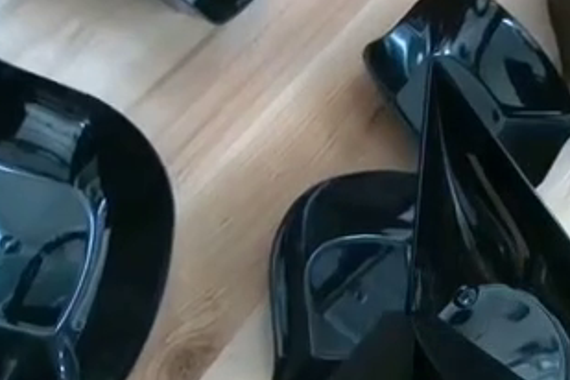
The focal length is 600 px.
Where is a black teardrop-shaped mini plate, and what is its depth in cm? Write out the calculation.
Pixel: (456, 30)
Opposite edges: (407, 14), (548, 167)
Apparent size = sqrt((548 - 407)^2 + (167 - 14)^2) = 208 px
Actual size: about 9.2 cm
Depth = focal length * actual size / apparent size = 600 * 9.2 / 208 = 26.5 cm
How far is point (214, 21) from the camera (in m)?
0.206
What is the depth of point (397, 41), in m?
0.236
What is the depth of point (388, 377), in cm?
7.8
